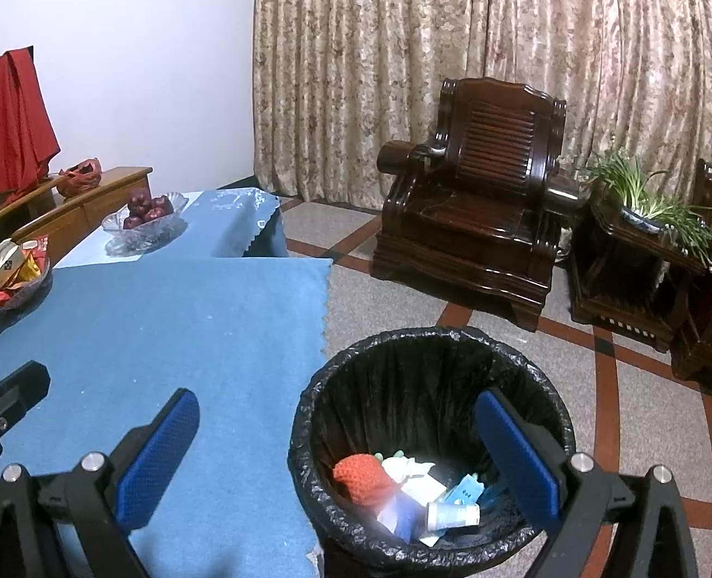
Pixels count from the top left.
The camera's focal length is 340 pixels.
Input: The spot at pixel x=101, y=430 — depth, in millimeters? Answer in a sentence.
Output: The spot at pixel x=101, y=430 sits 331 millimetres from the camera.
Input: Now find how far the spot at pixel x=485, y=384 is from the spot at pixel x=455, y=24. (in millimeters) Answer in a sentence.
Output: From the spot at pixel x=455, y=24 to the spot at pixel x=485, y=384 it is 1958 millimetres.
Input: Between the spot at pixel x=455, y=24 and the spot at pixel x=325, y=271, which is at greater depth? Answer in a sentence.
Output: Of the spot at pixel x=455, y=24 and the spot at pixel x=325, y=271, the one with the larger depth is the spot at pixel x=455, y=24.
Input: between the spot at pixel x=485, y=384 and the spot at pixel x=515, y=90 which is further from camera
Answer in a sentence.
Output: Measured from the camera, the farther of the spot at pixel x=485, y=384 and the spot at pixel x=515, y=90 is the spot at pixel x=515, y=90.
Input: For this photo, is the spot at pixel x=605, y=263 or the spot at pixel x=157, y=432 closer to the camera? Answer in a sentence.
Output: Looking at the spot at pixel x=605, y=263 and the spot at pixel x=157, y=432, what sits nearer the lens is the spot at pixel x=157, y=432.
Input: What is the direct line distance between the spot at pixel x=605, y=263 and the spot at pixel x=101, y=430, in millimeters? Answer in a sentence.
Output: The spot at pixel x=605, y=263 and the spot at pixel x=101, y=430 are 1699 millimetres apart.
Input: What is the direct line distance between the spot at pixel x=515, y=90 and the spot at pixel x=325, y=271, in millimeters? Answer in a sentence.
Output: From the spot at pixel x=515, y=90 to the spot at pixel x=325, y=271 it is 1556 millimetres.
